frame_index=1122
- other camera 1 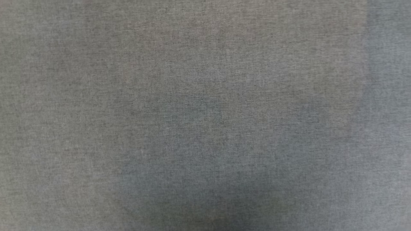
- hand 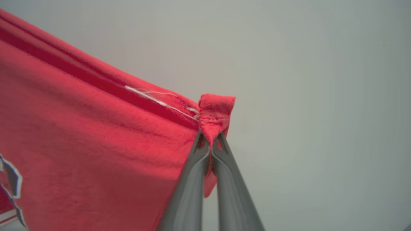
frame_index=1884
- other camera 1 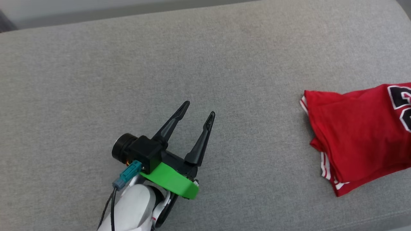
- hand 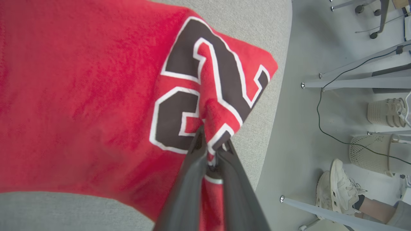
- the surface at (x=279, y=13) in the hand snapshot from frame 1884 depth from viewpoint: 27 cm.
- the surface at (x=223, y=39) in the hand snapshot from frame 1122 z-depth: 23 cm.
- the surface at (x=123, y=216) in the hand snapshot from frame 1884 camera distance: 17 cm.
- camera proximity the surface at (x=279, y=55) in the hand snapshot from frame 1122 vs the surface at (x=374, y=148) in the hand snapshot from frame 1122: The surface at (x=279, y=55) in the hand snapshot from frame 1122.
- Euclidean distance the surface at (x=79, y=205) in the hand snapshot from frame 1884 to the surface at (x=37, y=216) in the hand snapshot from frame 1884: 3 cm.
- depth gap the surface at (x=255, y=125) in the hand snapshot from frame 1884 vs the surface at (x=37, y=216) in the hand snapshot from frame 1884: 11 cm.
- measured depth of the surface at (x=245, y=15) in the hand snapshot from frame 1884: 22 cm.
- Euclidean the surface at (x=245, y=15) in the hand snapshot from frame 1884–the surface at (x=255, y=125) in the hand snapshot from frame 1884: 16 cm.
